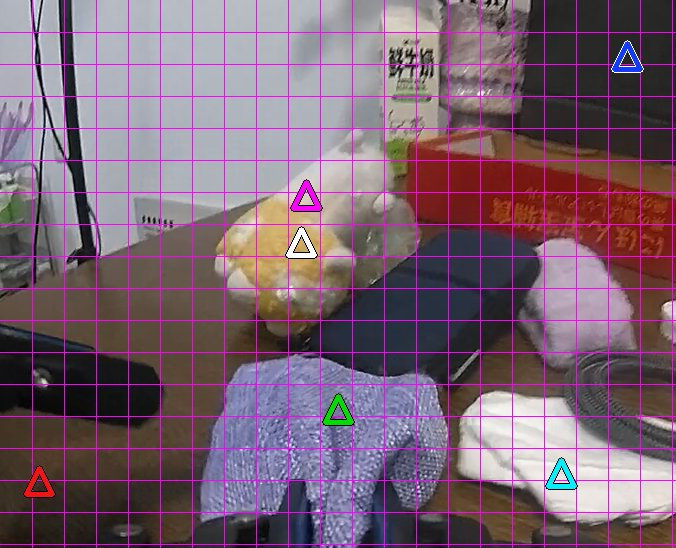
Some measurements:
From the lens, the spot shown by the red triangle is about 19 cm away.
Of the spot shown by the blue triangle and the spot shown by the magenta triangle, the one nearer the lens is the spot shown by the magenta triangle.
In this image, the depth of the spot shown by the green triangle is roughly 15 cm.
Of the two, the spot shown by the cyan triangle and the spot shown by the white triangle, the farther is the spot shown by the white triangle.
